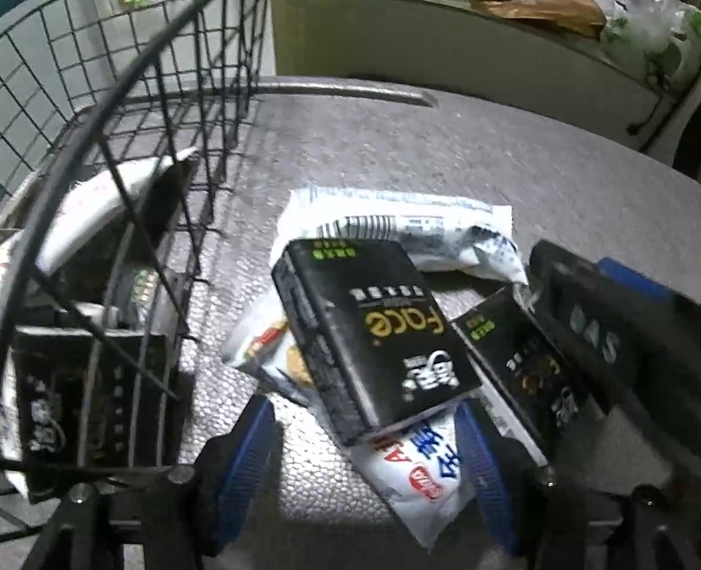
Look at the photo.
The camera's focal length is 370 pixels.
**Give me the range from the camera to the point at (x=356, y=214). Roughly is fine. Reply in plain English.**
Its depth is about 13 centimeters.

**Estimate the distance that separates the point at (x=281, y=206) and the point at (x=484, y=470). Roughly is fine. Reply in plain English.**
It comes to 13 centimeters.

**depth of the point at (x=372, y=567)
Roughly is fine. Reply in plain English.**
10 centimeters or so.

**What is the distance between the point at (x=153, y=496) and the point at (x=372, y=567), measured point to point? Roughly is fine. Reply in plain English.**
~8 centimeters

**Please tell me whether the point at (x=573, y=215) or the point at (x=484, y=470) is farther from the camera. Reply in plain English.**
Farther: the point at (x=573, y=215)

